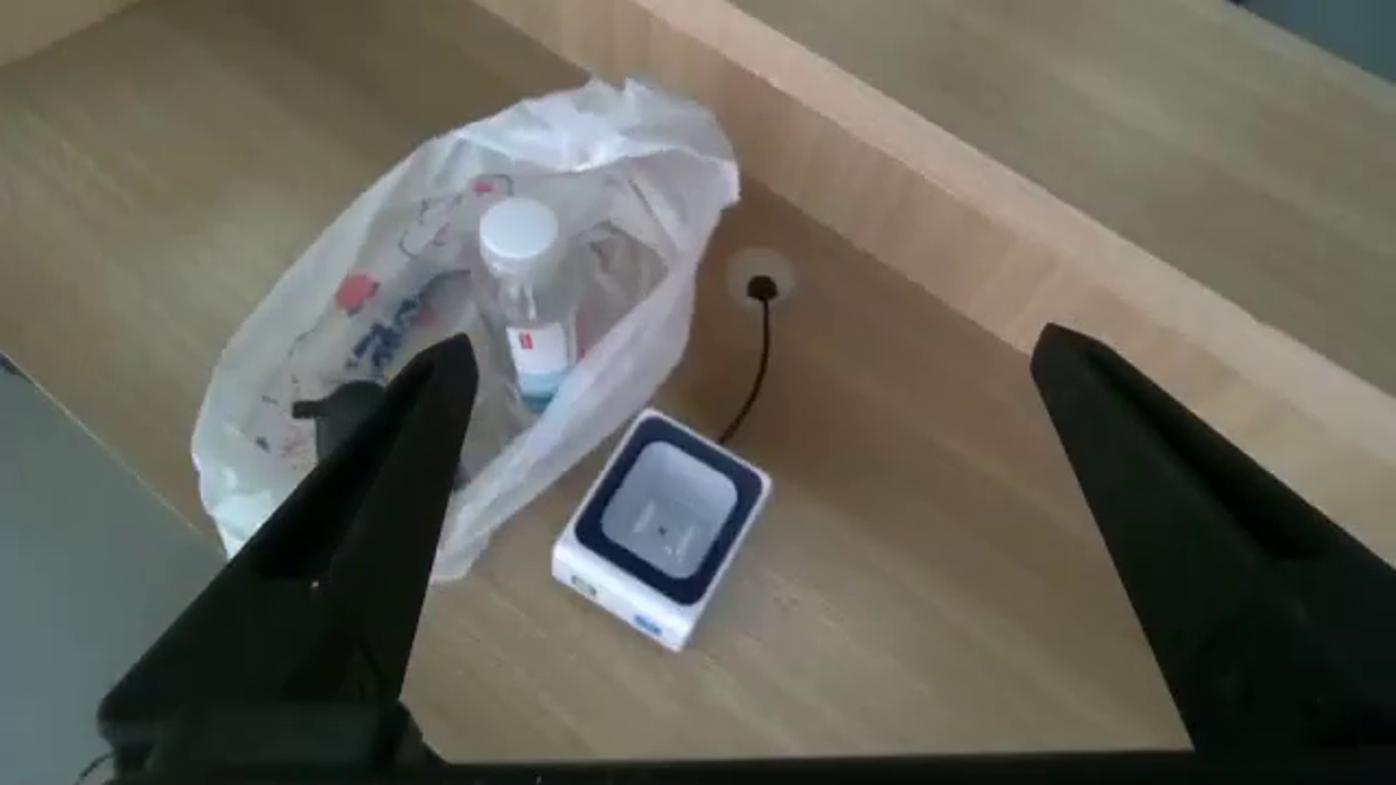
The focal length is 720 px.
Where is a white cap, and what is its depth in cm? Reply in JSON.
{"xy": [520, 236], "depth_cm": 33.7}
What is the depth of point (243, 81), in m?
0.52
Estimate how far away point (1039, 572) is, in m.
0.43
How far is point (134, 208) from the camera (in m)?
0.47
